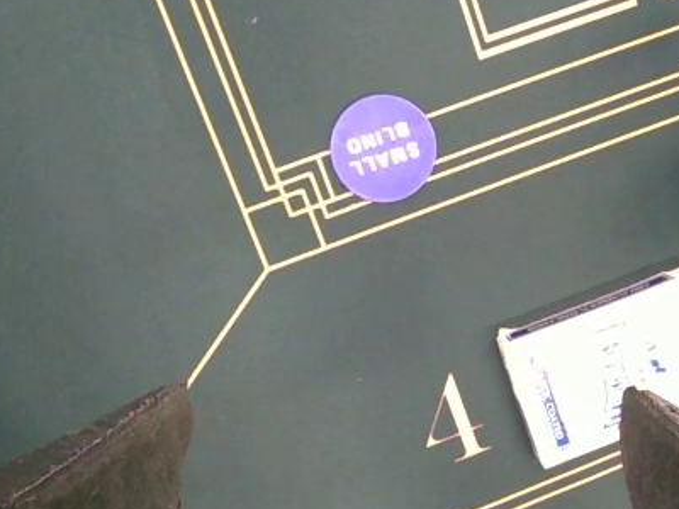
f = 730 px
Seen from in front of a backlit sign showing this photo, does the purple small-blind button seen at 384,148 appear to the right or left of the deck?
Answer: Left
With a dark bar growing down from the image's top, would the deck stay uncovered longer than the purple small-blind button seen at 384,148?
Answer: Yes
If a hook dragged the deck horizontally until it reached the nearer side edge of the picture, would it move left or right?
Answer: Right
